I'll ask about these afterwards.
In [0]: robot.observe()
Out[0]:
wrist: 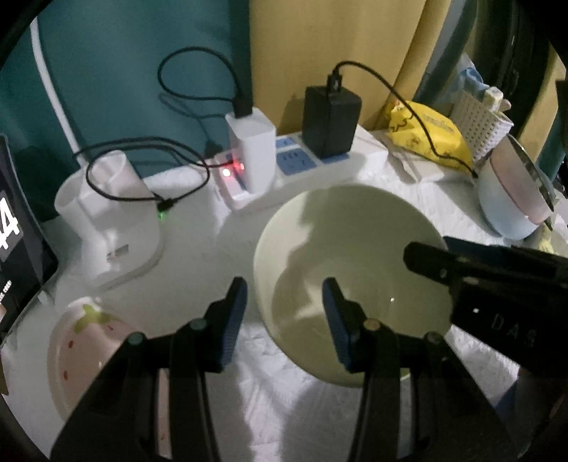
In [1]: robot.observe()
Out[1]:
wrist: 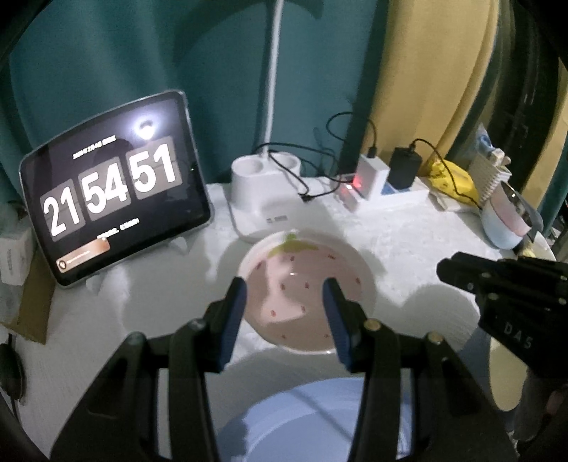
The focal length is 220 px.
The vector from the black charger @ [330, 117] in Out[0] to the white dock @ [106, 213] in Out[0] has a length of 8.4 in.
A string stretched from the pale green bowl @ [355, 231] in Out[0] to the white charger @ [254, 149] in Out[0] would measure 3.6 in.
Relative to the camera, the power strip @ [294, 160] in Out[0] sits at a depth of 8.1 in.
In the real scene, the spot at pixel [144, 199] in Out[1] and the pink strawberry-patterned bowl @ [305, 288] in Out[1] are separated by 8.3 in, point to point.
